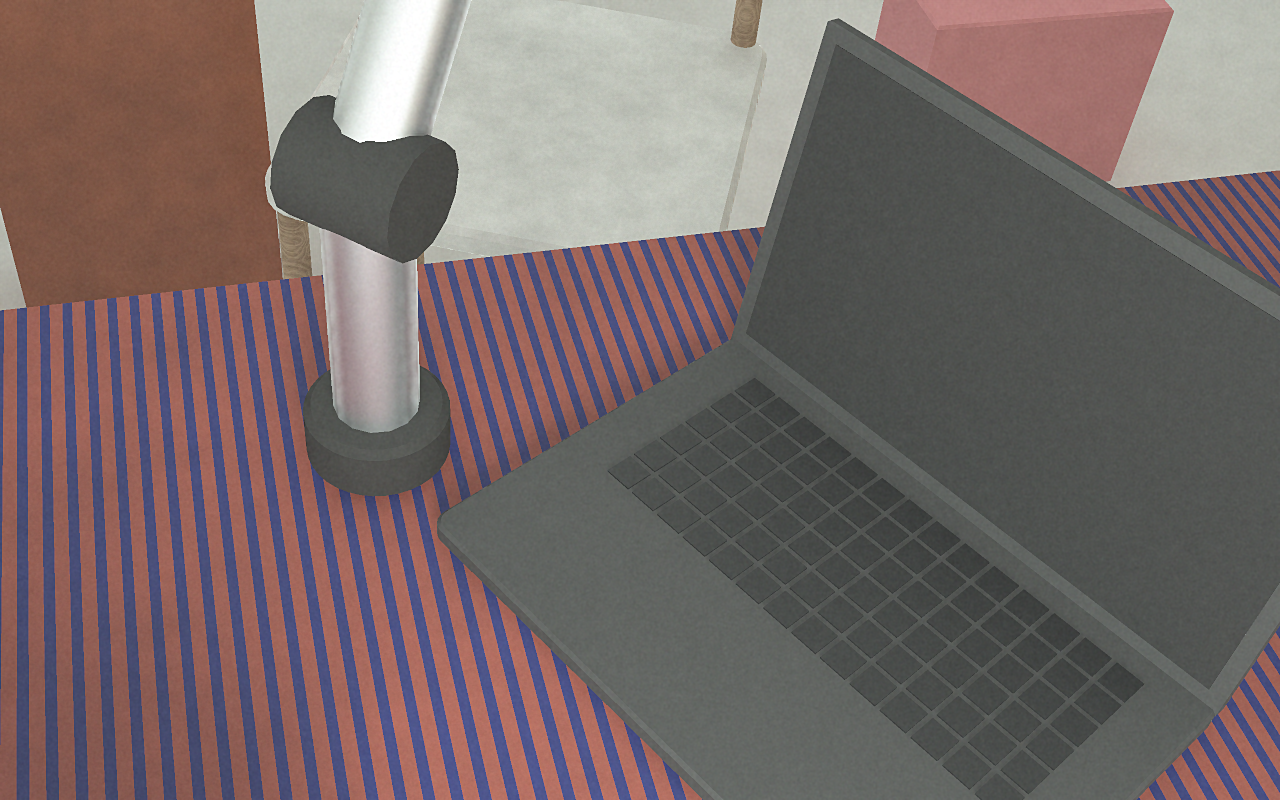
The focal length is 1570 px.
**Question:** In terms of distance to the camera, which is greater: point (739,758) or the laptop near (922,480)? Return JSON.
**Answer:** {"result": "laptop near (922,480)"}

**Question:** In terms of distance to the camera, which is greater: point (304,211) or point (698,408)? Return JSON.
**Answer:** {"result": "point (698,408)"}

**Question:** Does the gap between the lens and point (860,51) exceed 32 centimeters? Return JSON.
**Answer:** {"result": true}

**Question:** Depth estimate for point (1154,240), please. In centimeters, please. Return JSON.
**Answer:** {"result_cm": 68.9}

